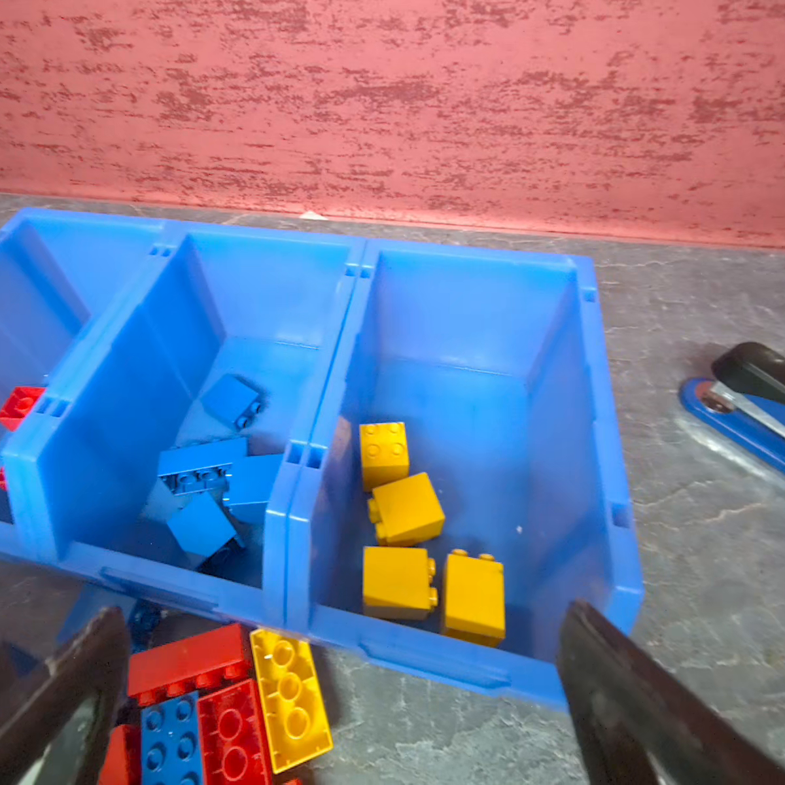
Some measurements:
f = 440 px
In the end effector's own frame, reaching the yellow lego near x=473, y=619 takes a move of 2.9 inches right, 5.2 inches down and 4.1 inches forward.
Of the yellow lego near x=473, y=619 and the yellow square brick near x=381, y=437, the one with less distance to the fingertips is the yellow lego.
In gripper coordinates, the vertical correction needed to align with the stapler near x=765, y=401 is 2.3 inches down.
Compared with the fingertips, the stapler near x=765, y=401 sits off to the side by 11.6 inches right.
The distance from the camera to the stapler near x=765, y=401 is 12.0 inches.
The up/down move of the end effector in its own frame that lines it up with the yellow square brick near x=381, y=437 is 3.1 inches down.
